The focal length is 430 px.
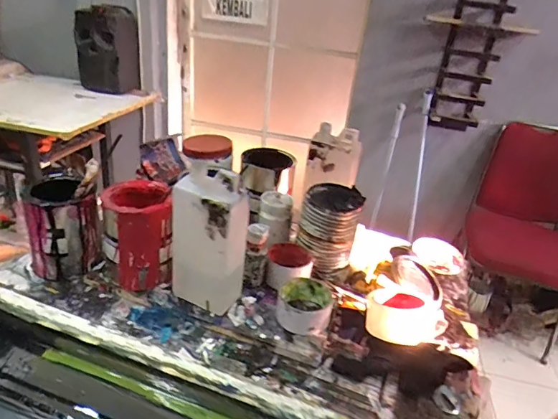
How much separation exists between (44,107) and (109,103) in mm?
261

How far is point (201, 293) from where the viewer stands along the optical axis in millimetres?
647

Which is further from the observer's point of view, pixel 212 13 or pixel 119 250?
pixel 212 13

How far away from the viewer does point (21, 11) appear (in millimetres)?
1914

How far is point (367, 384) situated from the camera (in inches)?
22.98

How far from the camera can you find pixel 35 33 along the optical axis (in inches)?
77.15

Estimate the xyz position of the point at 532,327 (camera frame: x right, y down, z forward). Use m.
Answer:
(1.145, 0.533, 1.926)

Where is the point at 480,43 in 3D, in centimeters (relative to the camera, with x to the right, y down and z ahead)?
(79.2, -65.1, 167.2)

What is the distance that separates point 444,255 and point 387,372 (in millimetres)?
347

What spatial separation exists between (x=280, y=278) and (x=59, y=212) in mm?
353

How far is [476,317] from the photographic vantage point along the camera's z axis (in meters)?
1.93

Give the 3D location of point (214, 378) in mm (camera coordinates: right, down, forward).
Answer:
(-77, 202, 509)

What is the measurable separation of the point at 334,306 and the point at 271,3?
1642 millimetres

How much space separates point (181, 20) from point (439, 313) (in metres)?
1.89

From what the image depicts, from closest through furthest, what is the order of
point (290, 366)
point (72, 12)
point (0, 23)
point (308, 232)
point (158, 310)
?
point (290, 366) → point (158, 310) → point (308, 232) → point (72, 12) → point (0, 23)

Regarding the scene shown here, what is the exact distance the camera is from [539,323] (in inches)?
75.67

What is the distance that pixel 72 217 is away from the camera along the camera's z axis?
0.66 metres

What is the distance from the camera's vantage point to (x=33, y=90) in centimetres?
189.6

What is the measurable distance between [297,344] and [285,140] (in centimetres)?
188.8

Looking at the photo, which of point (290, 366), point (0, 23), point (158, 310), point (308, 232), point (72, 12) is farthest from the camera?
point (0, 23)

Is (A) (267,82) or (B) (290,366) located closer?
(B) (290,366)

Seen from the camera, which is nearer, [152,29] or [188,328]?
[188,328]

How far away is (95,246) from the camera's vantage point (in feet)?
2.34
